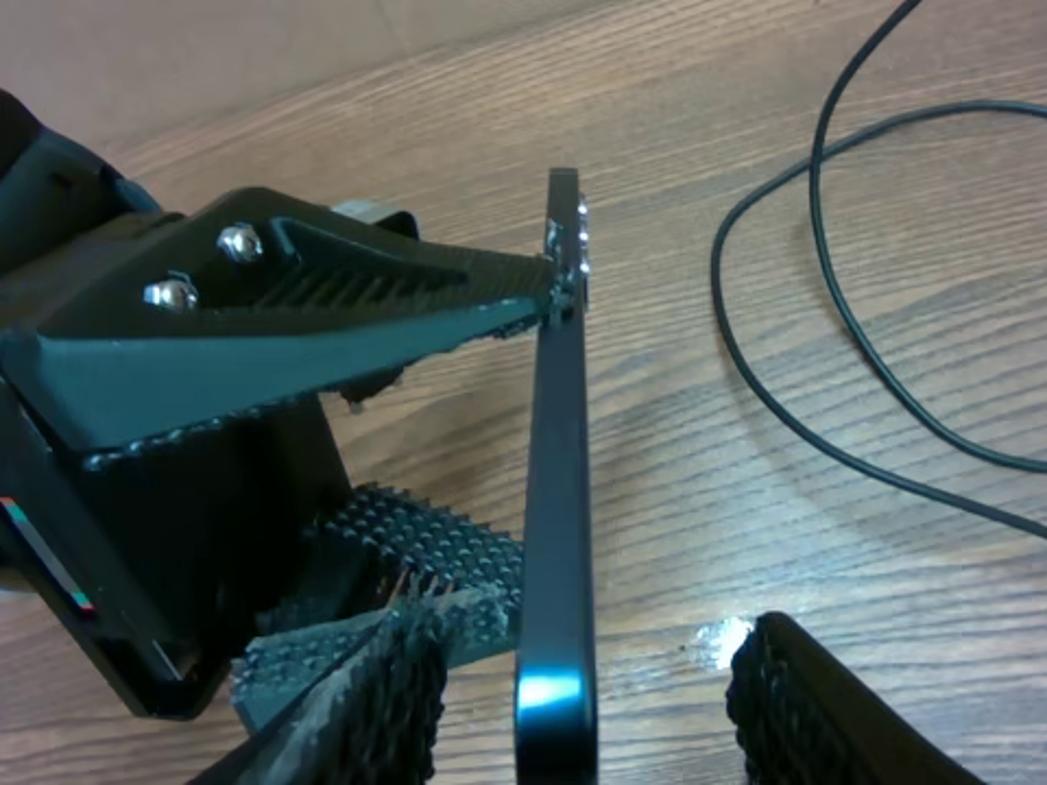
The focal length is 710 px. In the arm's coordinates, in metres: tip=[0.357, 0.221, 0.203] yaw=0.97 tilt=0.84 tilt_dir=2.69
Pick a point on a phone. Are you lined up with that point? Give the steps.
Phone: at (550, 502)
Going straight down, the gripper lands at: (604, 649)
Error right in the picture: about -0.004 m
Error up in the picture: about 0.016 m
Picture right, in the arm's axes = (cos(yaw), sin(yaw)) = (cos(0.97), sin(0.97)) = (0.565, 0.825)
Picture up, in the arm's axes = (-sin(yaw), cos(yaw)) = (-0.825, 0.565)
Move = error right * picture right + error up * picture up = -0.004 * (0.565, 0.825) + 0.016 * (-0.825, 0.565) = (-0.015, 0.006) m
Target = tip + move = (0.357, 0.221) + (-0.015, 0.006) = (0.342, 0.227) m
Distance to move = sqrt((-0.015)^2 + 0.006^2) = 0.016 m
Lined up (within 0.02 m)? 0.016 < 0.02, so yes
